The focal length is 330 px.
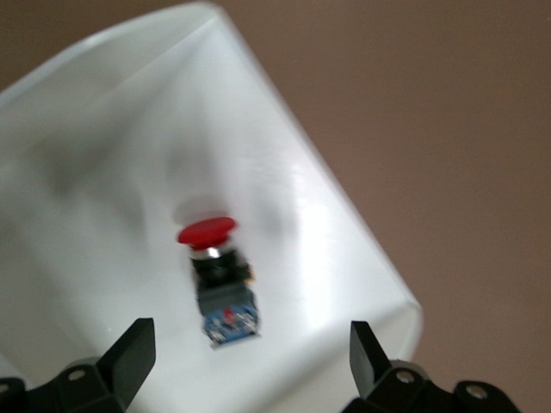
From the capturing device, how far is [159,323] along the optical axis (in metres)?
0.257

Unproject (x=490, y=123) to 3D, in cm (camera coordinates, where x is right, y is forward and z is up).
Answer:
(18.6, 28.9, 7.4)

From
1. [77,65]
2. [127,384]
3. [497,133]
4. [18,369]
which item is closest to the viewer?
[127,384]

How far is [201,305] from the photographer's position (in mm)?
244

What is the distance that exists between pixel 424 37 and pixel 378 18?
4.2 cm

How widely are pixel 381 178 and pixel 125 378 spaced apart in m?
0.234

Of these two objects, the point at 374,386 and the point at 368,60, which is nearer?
the point at 374,386

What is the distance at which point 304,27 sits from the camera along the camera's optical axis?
264 mm

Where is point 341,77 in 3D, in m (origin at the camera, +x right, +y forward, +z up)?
(0.052, 0.270, 0.106)

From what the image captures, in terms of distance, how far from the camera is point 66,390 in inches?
3.90

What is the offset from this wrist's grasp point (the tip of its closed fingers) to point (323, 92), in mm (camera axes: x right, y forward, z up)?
(48, 107, 154)

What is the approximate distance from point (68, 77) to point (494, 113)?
336 mm

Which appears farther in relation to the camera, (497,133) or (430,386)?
(497,133)

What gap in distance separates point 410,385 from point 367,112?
8.73 inches

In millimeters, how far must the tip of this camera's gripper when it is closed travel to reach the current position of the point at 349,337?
140

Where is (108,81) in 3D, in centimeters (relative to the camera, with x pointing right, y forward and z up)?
(-12.7, 24.8, 9.5)

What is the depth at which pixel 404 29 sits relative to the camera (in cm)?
27.0

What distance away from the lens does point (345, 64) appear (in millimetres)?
268

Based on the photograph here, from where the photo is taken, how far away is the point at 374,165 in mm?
281

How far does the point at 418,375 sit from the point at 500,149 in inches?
10.41

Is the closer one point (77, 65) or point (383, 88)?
point (77, 65)

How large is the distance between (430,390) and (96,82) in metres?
0.273

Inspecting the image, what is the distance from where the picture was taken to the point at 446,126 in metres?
0.284

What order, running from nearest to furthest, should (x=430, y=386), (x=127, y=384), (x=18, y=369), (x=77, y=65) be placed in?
1. (x=430, y=386)
2. (x=127, y=384)
3. (x=77, y=65)
4. (x=18, y=369)

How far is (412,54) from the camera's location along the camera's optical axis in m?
0.273

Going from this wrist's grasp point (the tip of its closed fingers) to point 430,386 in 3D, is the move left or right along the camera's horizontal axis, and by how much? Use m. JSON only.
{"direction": "right", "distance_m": 0.058}

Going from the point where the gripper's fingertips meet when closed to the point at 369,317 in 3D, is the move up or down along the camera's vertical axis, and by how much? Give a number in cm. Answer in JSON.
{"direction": "down", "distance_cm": 3.3}
